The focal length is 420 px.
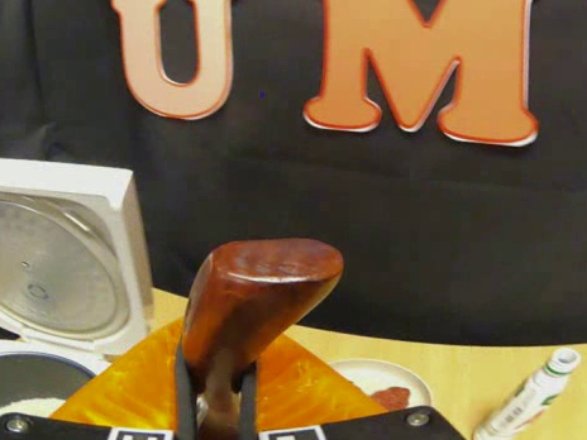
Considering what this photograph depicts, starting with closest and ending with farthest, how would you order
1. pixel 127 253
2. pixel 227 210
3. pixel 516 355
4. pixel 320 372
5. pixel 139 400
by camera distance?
1. pixel 139 400
2. pixel 320 372
3. pixel 127 253
4. pixel 516 355
5. pixel 227 210

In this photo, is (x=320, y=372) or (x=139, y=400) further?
(x=320, y=372)

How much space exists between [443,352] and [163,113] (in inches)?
29.11

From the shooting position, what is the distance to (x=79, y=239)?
0.281m

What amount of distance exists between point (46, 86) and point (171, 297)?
683 millimetres

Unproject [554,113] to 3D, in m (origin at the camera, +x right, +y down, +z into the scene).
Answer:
(0.419, -0.155, 0.527)

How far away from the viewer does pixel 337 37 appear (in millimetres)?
590

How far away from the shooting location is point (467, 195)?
0.627 meters

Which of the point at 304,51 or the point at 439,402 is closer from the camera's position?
the point at 439,402

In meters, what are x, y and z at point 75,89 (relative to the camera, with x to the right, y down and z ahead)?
(-0.513, -0.339, 0.819)

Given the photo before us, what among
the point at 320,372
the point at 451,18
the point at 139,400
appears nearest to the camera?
the point at 139,400

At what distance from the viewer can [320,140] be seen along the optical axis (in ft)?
2.217

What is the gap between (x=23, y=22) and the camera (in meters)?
0.780

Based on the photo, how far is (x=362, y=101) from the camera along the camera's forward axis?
2.044 ft

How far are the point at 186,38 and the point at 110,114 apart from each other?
27.8 centimetres

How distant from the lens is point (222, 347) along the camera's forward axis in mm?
98

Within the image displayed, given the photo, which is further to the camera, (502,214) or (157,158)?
(157,158)

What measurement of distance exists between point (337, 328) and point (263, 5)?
27.86 inches

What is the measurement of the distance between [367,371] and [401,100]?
0.473 m

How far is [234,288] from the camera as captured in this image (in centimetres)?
8.3

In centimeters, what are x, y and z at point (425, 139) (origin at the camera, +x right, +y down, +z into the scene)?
(21.3, -13.3, 61.6)

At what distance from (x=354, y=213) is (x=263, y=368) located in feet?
1.981

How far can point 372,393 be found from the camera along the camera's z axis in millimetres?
548
